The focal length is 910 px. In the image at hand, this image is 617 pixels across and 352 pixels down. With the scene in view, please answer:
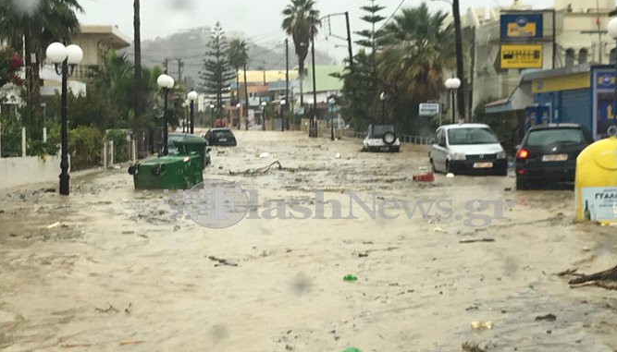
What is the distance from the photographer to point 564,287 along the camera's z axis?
880cm

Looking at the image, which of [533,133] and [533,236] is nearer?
[533,236]

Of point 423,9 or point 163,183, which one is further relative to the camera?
point 423,9

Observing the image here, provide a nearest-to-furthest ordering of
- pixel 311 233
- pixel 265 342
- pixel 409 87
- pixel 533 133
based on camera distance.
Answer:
pixel 265 342 < pixel 311 233 < pixel 533 133 < pixel 409 87

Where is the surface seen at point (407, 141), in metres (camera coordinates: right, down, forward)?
(6.26, -2.17, 57.85)

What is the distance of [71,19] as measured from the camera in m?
34.2

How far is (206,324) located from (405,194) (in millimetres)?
13537

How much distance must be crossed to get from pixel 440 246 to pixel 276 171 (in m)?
19.6

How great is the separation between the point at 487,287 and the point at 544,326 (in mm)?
1939

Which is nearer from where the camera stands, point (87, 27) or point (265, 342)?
point (265, 342)

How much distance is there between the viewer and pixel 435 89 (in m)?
53.5

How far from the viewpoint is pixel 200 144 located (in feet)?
99.1

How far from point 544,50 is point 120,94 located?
20372 millimetres

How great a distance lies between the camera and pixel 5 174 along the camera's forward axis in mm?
22426

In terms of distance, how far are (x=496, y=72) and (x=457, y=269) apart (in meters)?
37.2

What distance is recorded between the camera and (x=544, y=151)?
1899cm

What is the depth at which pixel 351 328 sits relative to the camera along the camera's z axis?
7444mm

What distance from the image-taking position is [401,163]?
3638 centimetres

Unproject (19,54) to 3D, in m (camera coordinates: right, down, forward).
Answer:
(-11.53, -4.88, 36.51)

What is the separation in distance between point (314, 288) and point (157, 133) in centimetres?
4265

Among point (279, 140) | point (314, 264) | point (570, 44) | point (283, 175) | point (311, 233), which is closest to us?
point (314, 264)

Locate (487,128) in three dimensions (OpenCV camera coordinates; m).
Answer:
(5.20, -1.37, 26.49)

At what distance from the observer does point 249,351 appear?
679 centimetres
